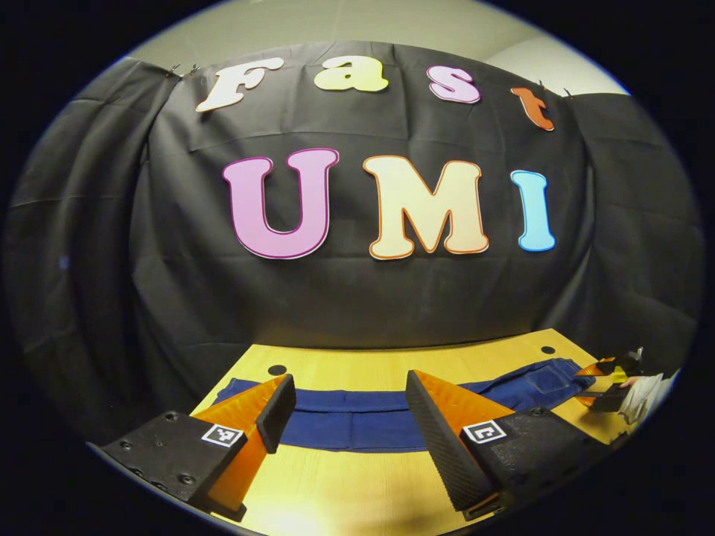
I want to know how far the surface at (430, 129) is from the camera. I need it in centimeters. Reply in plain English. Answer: The depth of the surface at (430, 129) is 47.9 cm.
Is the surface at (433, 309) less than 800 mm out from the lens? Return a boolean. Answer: True
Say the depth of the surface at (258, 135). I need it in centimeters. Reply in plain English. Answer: The depth of the surface at (258, 135) is 46.5 cm.
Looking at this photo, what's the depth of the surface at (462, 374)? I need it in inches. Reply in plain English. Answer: The distance between the lens and the surface at (462, 374) is 20.9 in.
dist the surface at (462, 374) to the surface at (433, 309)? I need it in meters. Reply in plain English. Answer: The surface at (433, 309) lies at a distance from the surface at (462, 374) of about 0.224 m.
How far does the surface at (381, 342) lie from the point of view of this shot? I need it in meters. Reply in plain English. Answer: In this image, the depth of the surface at (381, 342) is roughly 0.664 m.
